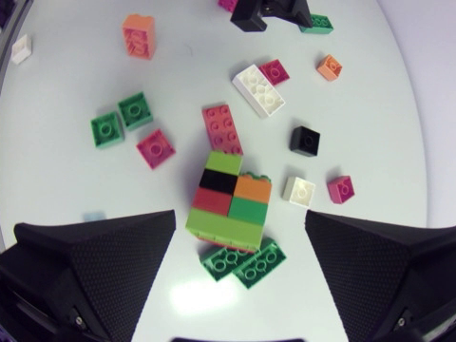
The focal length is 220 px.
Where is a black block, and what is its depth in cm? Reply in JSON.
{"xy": [218, 181], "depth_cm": 19.0}
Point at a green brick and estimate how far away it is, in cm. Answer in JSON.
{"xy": [106, 131], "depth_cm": 19.9}
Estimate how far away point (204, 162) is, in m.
0.245
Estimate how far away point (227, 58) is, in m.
0.265
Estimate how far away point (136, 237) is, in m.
0.074
